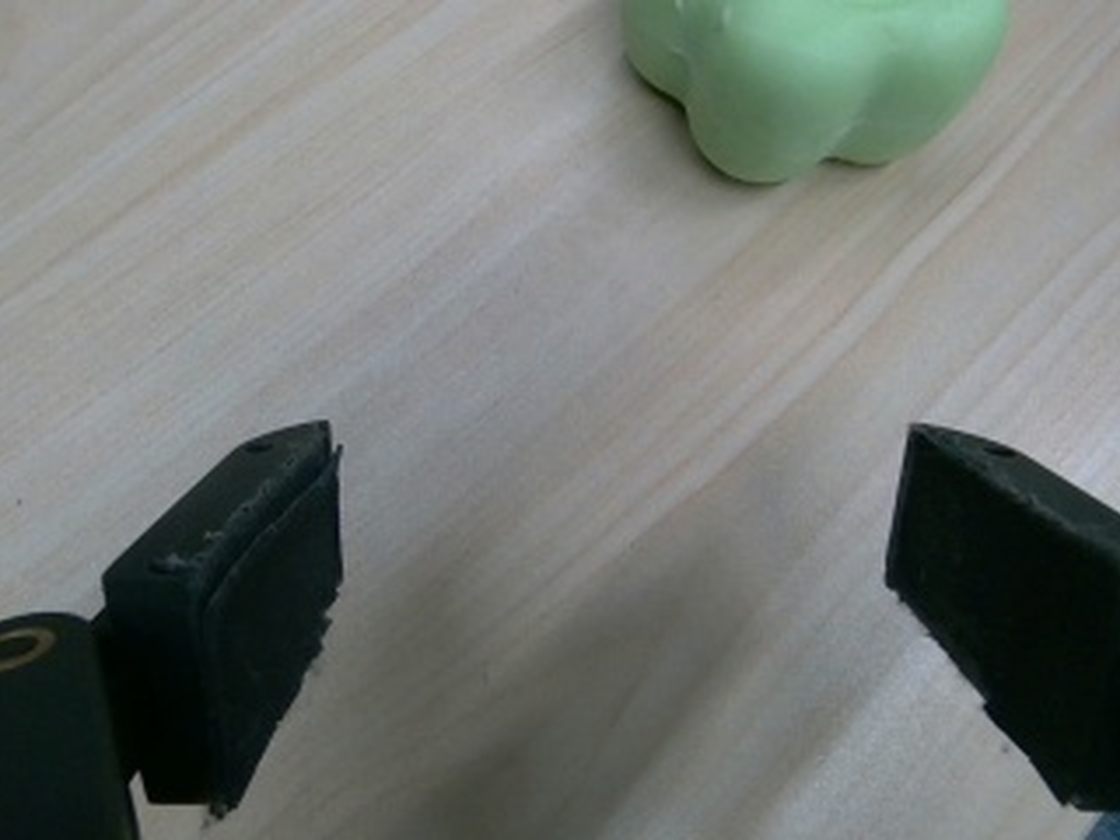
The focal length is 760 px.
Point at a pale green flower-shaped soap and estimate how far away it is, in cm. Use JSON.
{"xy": [810, 78], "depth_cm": 11.9}
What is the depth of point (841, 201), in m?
0.149
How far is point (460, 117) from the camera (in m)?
0.152
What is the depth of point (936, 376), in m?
0.139
